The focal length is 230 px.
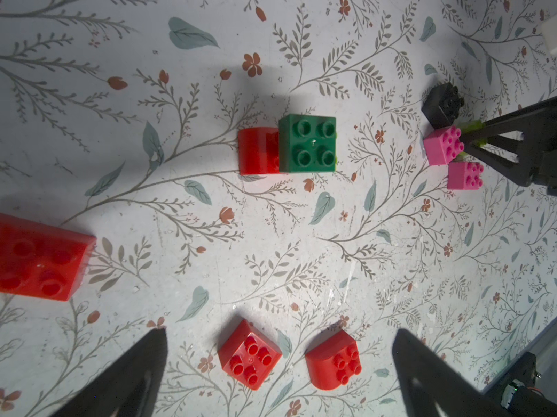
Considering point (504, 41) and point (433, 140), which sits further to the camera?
point (504, 41)

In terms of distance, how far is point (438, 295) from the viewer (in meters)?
0.31

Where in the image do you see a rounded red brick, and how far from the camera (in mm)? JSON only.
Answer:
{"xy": [255, 156], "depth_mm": 168}

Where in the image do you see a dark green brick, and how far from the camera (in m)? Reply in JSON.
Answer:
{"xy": [306, 147], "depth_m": 0.141}

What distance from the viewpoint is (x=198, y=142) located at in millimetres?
169

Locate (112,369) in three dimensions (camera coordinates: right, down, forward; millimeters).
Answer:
(-51, 46, 71)

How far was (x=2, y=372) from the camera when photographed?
0.437 ft

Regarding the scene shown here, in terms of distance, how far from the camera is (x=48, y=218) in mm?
137

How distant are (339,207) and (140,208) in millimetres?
167

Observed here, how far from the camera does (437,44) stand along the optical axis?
0.882 ft

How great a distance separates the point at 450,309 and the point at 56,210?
432 millimetres

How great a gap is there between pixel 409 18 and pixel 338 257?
24.6 centimetres

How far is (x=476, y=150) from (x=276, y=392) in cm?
32.3

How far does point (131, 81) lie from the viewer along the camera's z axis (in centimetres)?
14.8

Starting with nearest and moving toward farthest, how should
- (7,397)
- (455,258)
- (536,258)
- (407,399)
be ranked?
(407,399), (7,397), (455,258), (536,258)

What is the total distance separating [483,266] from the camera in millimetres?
351

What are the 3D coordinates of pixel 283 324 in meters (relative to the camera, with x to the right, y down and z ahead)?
(0.005, 0.098, 0.212)

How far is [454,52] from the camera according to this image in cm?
28.4

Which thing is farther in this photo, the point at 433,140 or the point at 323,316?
the point at 433,140
